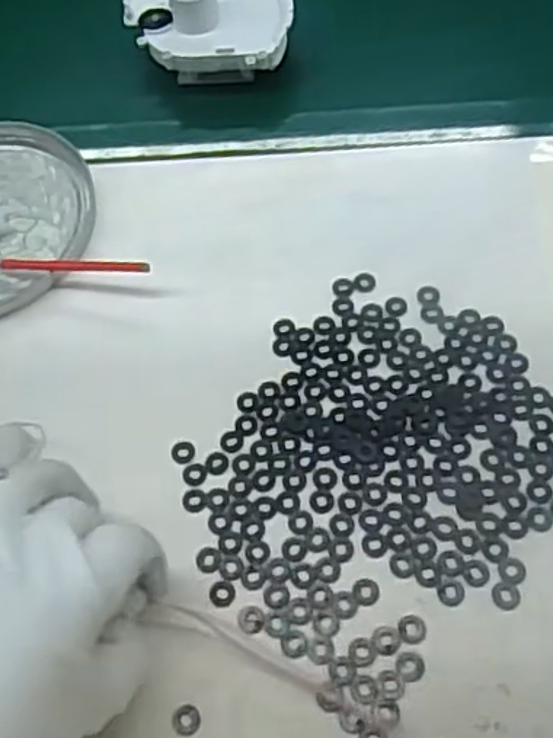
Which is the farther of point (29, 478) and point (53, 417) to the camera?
point (53, 417)

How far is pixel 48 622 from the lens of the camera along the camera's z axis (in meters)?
0.281

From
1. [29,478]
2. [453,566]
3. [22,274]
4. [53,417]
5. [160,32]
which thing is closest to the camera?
[29,478]

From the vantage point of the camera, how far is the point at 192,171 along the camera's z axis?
18.34 inches

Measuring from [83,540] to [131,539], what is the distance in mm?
21

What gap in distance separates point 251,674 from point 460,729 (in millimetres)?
80

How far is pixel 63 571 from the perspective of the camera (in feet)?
0.953

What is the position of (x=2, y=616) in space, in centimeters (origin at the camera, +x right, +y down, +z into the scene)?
(-8.8, 7.8, 27.7)

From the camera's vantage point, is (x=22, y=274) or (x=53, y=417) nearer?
(x=53, y=417)

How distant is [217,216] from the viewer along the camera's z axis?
0.449 metres

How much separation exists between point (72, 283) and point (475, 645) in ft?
0.835

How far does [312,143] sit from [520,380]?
0.585 ft

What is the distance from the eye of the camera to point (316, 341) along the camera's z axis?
0.411m

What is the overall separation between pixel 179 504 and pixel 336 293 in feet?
0.422

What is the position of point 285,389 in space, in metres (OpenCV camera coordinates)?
(0.004, 0.009, 0.400)

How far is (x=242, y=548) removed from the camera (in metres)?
0.368

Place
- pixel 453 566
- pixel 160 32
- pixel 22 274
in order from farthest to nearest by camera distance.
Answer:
pixel 160 32 > pixel 22 274 > pixel 453 566

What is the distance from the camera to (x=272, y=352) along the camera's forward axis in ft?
1.345

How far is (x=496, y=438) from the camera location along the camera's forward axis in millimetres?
380

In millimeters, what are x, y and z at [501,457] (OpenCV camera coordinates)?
(96, 37, 375)

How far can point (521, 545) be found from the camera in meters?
0.358

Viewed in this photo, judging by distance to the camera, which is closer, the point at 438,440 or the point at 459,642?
the point at 459,642

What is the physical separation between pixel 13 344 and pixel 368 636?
21.7 centimetres
